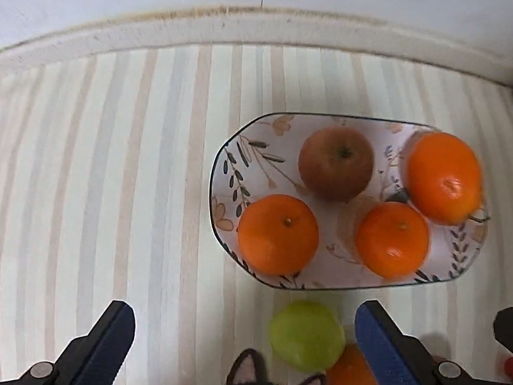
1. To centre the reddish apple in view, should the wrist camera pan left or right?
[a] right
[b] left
[a]
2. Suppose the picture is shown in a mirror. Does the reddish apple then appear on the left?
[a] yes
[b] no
[a]
